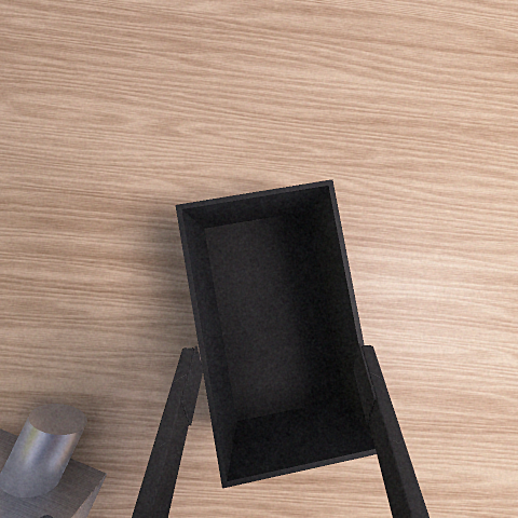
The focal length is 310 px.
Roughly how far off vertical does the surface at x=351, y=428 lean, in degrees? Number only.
0
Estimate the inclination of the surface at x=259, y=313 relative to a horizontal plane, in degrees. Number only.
0
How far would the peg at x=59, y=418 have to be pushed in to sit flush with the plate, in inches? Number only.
1.4
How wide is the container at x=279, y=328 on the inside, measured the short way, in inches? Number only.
2.9
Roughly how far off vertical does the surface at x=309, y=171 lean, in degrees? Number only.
90
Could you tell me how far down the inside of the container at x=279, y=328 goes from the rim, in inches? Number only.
2.4
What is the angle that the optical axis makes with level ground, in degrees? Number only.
87
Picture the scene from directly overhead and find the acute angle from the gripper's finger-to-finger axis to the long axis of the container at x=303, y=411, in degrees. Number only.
81
